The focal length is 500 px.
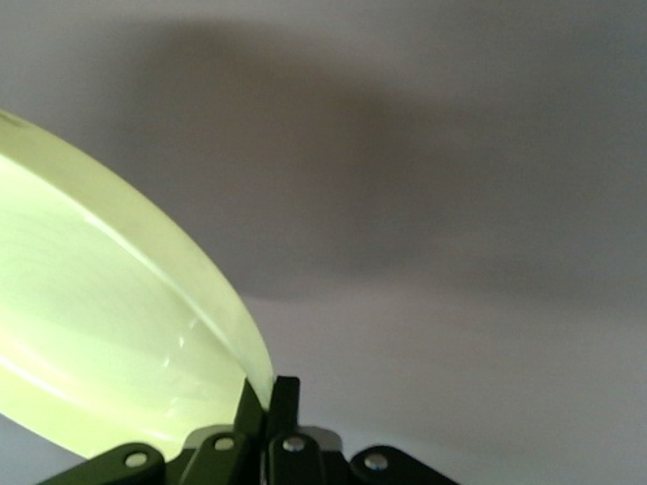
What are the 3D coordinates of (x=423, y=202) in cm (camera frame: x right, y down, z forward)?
(5.5, -2.2, 27.8)

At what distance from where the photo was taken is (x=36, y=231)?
0.155 meters

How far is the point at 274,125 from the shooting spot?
268 mm

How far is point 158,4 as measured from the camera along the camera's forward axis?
0.241 meters

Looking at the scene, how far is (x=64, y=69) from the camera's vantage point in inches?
10.81

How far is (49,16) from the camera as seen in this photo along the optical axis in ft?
0.841

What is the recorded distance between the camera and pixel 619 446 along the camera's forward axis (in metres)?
0.367

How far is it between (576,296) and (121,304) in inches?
9.77

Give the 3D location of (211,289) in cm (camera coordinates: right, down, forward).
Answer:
(-2.8, 1.2, 12.6)

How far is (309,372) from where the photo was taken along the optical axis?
393 millimetres

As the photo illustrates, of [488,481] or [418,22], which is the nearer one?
[418,22]

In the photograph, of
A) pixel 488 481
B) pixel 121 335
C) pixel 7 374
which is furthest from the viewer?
pixel 488 481

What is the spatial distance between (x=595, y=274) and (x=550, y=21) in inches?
5.63

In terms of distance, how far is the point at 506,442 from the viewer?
0.394 meters

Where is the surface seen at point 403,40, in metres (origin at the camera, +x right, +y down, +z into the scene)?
(0.037, -0.093, 0.227)

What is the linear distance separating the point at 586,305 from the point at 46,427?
28.5 centimetres

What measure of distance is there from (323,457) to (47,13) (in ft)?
0.867

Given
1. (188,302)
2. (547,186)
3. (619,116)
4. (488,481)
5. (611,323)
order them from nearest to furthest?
(188,302) → (619,116) → (547,186) → (611,323) → (488,481)

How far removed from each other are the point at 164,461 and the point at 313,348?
0.854 ft

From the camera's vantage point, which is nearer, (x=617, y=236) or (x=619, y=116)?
(x=619, y=116)

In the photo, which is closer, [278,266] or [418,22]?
[418,22]

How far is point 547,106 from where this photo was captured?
0.232 metres

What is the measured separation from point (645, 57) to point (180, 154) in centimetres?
23.7
